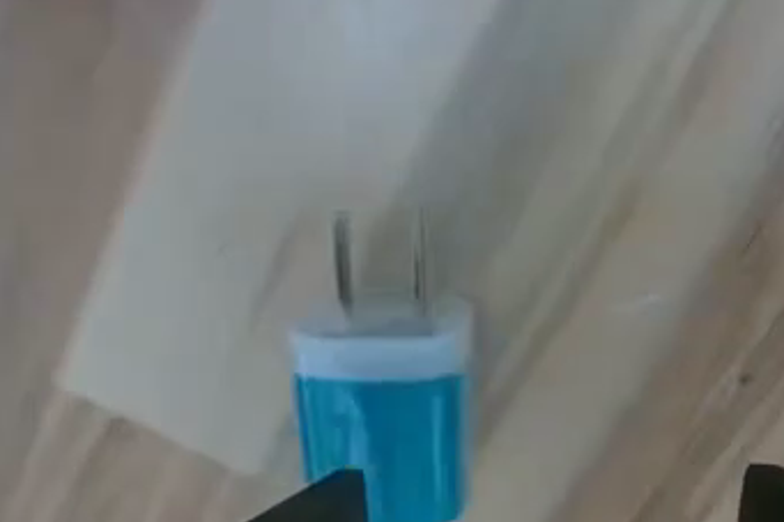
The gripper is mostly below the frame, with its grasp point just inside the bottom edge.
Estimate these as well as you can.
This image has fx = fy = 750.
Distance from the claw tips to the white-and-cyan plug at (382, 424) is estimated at three centimetres.
